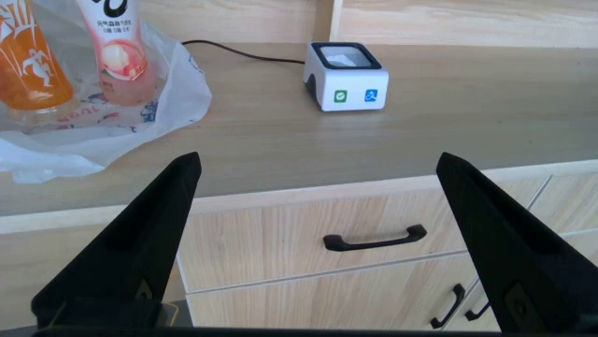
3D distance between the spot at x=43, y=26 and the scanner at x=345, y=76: 427 millimeters.
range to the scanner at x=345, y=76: 397 millimeters.
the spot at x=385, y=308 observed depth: 494 millimeters.
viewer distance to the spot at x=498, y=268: 89 millimeters.
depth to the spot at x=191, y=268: 336 millimeters.
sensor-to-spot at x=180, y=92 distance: 375 millimeters.
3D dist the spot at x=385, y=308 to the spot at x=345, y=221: 239 millimeters.
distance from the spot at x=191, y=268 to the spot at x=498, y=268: 311 millimeters.
